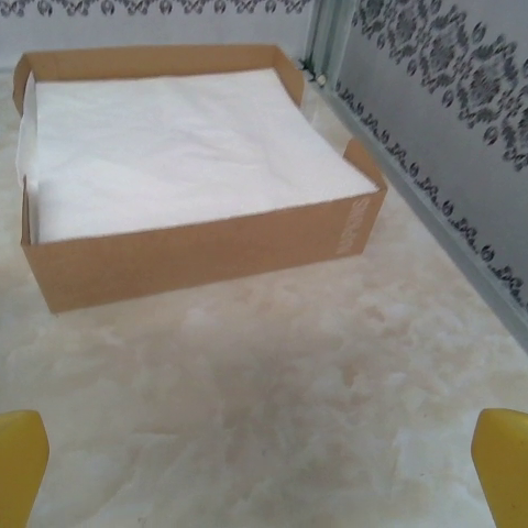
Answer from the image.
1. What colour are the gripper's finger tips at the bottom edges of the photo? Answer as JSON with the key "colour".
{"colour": "yellow"}
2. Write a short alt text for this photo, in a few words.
Open cardboard box on a marbled surface
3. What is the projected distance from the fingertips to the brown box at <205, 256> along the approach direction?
Roughly 162 mm.
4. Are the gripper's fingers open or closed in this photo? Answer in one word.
Open
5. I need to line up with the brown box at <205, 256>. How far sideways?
Something like 31 mm to the left.
